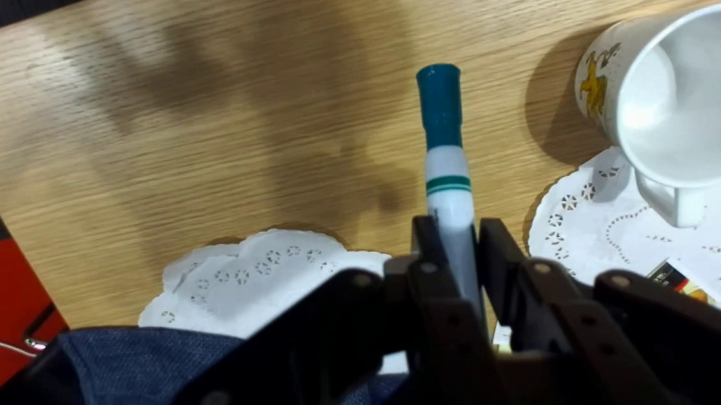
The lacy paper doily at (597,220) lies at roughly 351 millimetres from the camera.
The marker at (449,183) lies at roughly 176 millimetres from the camera.
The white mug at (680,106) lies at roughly 293 millimetres from the camera.
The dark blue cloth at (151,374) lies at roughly 426 millimetres from the camera.
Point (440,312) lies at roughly 100 millimetres from the camera.
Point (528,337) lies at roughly 116 millimetres from the camera.
